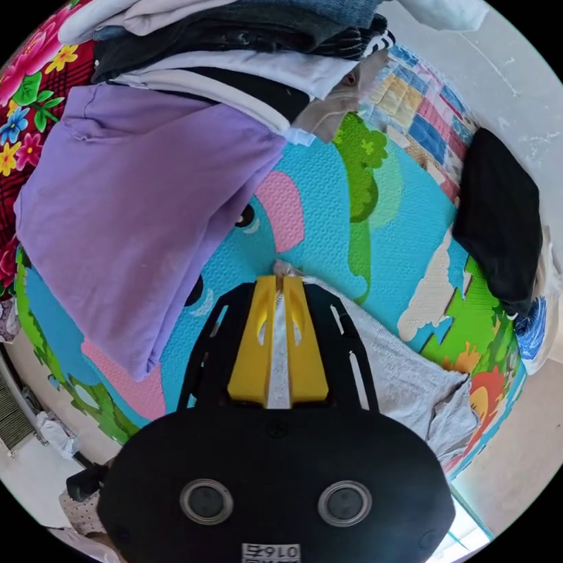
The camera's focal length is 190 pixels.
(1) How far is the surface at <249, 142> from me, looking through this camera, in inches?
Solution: 7.1
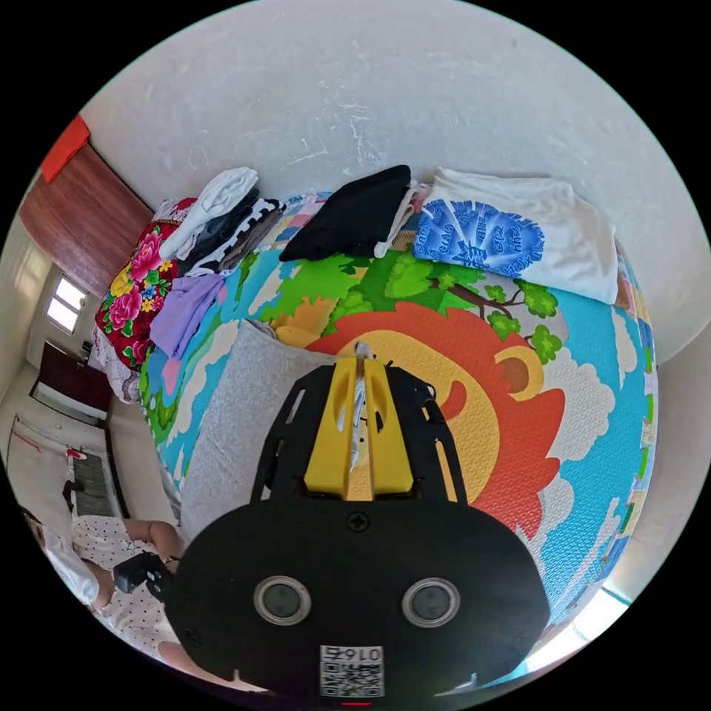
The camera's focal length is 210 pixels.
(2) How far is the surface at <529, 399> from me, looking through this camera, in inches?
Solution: 9.4
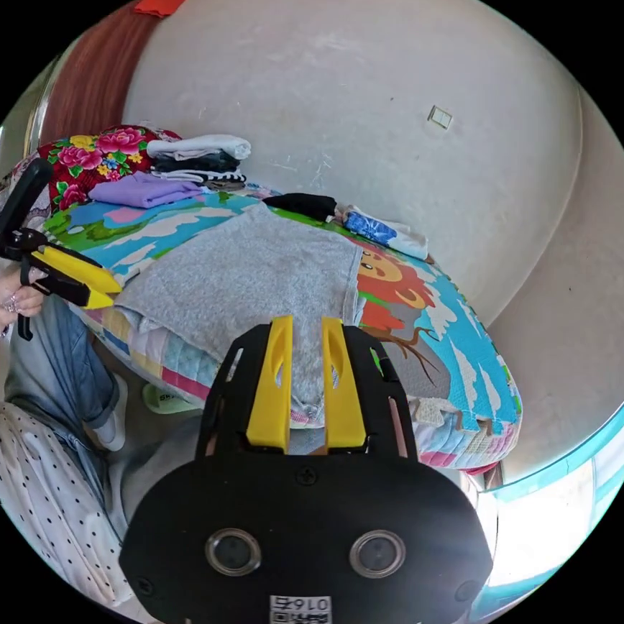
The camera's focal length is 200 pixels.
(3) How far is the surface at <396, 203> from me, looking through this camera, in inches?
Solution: 43.6
